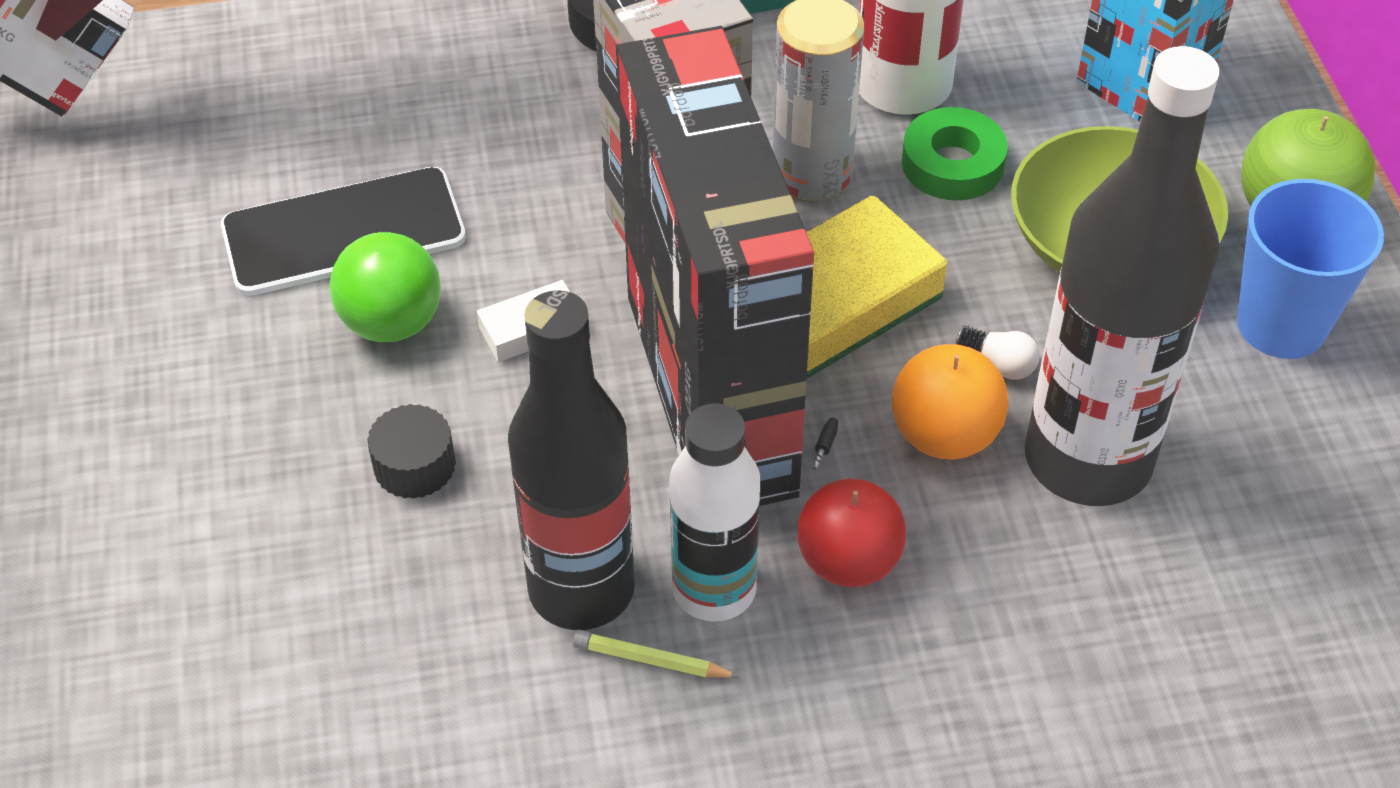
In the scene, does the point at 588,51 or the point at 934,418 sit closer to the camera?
the point at 934,418

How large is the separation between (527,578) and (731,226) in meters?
0.234

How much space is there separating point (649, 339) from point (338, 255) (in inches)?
8.56

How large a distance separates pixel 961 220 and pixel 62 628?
604 millimetres

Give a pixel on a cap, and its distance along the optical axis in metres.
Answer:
(411, 451), 1.129 metres

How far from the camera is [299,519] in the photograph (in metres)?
1.133

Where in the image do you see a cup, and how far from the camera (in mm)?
(1309, 240), 1202 mm

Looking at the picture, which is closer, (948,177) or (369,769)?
(369,769)

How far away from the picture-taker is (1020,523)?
1.130m

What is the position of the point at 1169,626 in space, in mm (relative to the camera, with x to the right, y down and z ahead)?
(258, 128, 1086)

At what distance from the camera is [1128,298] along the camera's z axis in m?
0.998

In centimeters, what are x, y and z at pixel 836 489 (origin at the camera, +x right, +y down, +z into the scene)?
(7.5, 5.2, 108.0)

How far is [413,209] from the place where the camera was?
127.4 centimetres

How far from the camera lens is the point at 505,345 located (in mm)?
1197

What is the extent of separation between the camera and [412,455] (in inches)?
44.37

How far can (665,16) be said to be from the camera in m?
1.109

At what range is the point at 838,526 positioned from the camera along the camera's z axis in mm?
1065

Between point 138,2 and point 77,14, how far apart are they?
1.578m

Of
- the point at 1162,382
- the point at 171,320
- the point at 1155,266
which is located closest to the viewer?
the point at 1155,266
